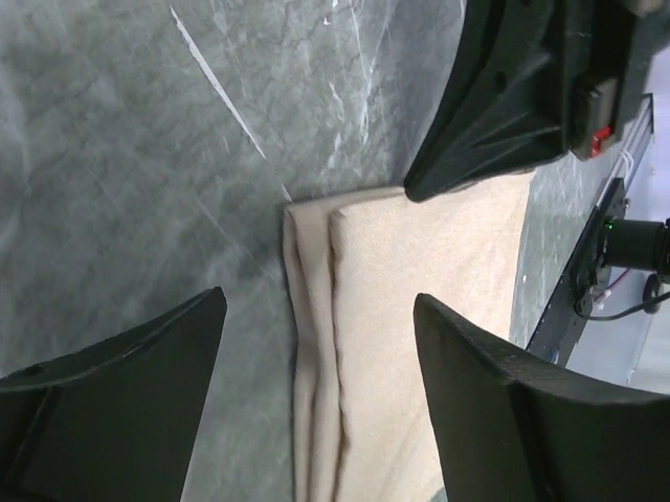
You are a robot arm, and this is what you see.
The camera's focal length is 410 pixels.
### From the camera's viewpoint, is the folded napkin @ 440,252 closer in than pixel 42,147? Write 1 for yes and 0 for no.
0

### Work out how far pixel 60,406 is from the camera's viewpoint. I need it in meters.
0.063 m

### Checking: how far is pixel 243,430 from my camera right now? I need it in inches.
7.5 in

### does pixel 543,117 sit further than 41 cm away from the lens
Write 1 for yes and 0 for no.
0

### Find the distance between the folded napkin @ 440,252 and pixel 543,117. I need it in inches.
4.1 in

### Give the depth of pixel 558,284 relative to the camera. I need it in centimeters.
46.1 cm

